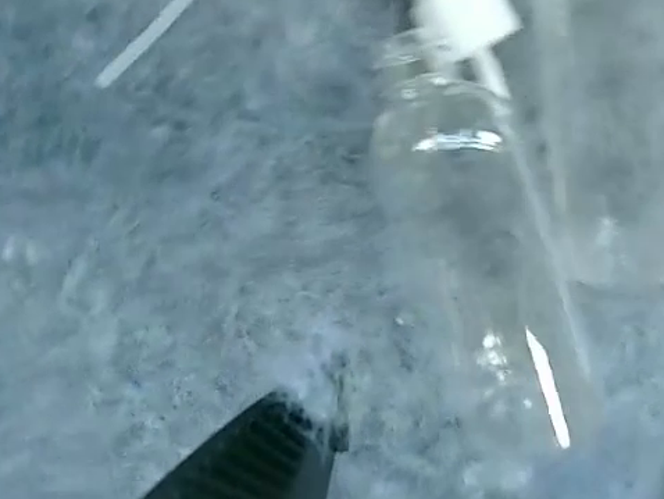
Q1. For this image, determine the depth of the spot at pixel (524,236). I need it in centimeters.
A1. I'd say 18.2cm.

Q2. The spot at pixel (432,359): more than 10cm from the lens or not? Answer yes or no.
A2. Yes

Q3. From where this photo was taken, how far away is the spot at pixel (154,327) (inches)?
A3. Around 7.2in.

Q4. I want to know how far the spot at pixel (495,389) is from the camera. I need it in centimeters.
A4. It's about 19.2cm away.

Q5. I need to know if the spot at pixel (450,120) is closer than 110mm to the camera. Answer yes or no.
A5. No

